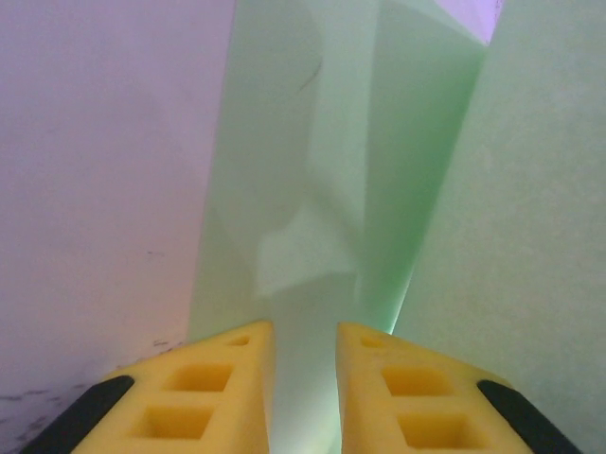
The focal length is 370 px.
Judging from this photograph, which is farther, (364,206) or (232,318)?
(364,206)

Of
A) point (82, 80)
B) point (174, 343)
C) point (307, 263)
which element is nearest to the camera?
point (82, 80)

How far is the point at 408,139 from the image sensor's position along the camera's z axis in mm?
107

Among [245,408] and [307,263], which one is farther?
[307,263]

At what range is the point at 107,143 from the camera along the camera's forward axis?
0.164 ft

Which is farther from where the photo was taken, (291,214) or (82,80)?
(291,214)

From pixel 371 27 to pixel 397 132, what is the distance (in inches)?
1.20

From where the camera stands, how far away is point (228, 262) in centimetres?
7.4

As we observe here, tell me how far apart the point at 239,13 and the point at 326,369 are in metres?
0.11

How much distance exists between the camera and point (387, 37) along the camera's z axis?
0.08 m

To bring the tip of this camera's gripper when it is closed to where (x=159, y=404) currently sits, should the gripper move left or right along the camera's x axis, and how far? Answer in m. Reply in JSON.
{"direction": "left", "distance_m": 0.023}

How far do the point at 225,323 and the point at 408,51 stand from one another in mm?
78

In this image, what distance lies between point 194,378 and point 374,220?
0.07m

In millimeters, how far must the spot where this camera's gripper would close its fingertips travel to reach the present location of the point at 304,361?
20

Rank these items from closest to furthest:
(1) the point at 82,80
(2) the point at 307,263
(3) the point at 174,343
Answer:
1. (1) the point at 82,80
2. (3) the point at 174,343
3. (2) the point at 307,263

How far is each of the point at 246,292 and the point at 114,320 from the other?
28 millimetres

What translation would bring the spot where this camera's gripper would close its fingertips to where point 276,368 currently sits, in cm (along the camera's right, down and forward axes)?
(-0.8, 0.9, 0.6)

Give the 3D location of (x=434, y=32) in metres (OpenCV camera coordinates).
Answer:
(0.034, -0.050, 0.096)

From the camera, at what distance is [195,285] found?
0.231 ft

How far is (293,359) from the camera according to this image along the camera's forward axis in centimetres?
10.7

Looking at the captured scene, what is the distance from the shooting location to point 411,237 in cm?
13.4

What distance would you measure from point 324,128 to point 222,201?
28 millimetres

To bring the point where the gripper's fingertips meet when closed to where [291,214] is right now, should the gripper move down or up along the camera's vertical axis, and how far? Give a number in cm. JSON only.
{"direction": "up", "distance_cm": 3.2}

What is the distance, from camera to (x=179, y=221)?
63 millimetres

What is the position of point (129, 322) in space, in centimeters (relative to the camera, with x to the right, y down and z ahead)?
(-2.9, 1.6, 6.3)

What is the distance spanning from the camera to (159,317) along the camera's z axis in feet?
0.22

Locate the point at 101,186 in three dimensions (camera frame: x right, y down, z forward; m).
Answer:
(-0.028, -0.005, 0.052)
